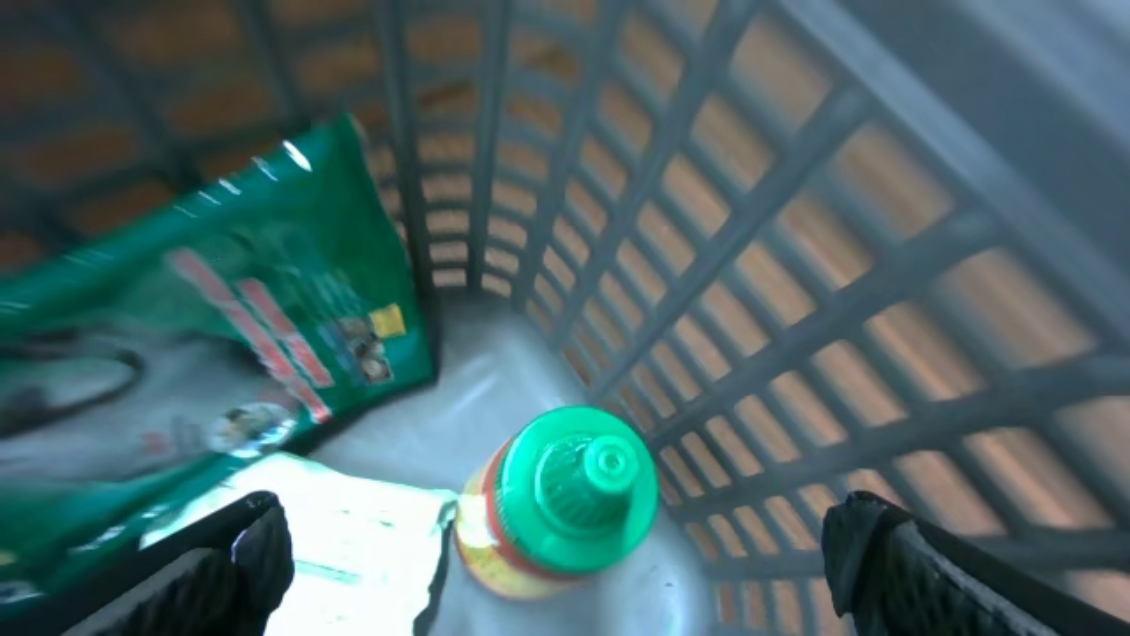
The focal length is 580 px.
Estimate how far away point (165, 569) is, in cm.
6.8
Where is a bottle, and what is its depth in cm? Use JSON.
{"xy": [558, 502], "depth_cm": 13.0}
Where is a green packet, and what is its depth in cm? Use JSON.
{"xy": [221, 327], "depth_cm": 19.9}
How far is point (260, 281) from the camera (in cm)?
19.4
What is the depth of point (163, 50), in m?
0.137
